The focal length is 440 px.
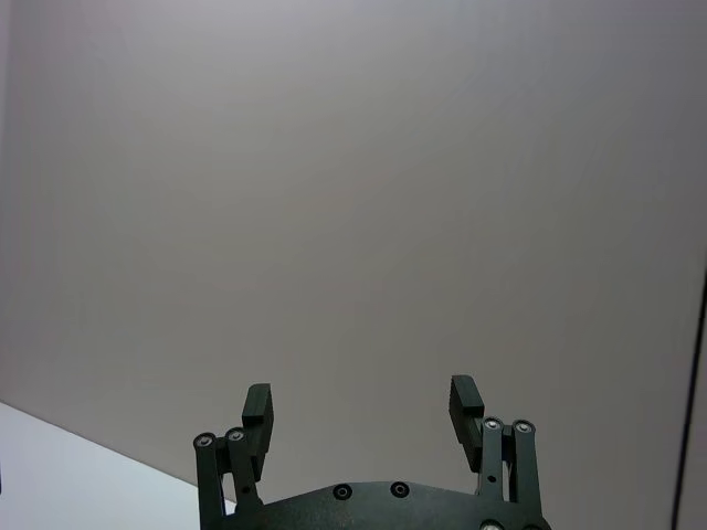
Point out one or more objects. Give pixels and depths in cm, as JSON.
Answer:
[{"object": "bare wall", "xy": [354, 187], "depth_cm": 45.3}]

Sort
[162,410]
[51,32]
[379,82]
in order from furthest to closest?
[51,32]
[162,410]
[379,82]

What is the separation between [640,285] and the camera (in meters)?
0.345

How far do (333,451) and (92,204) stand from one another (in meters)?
0.484

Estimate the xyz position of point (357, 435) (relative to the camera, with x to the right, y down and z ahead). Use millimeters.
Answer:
(6, 180, 459)

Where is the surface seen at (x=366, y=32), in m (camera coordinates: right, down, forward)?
(0.015, -0.238, 0.441)

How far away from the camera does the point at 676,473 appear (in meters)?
0.337

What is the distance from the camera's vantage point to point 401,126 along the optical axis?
0.429 metres

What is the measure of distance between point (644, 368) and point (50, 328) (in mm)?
781

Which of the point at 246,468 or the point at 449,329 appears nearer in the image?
the point at 246,468

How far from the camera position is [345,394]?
0.464 m

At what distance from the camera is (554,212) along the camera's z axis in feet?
1.219

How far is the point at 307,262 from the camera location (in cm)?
48.0

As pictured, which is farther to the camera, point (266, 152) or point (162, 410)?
point (162, 410)

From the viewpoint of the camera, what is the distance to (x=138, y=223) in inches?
23.15

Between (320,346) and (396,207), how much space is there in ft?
0.560

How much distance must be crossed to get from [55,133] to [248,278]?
41.9 cm

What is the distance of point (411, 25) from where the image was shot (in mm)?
420
